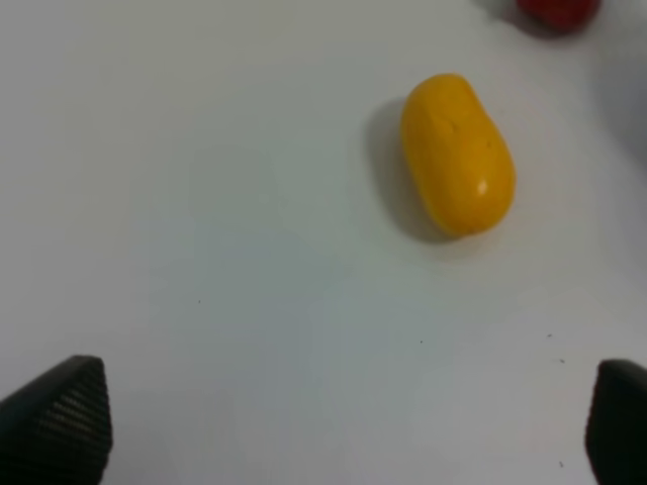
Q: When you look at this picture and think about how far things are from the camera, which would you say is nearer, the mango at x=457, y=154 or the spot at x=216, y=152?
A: The mango at x=457, y=154
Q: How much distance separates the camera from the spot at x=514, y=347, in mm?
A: 361 mm
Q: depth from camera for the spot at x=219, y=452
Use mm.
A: 326 mm
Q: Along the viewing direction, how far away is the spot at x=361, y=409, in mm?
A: 340 mm
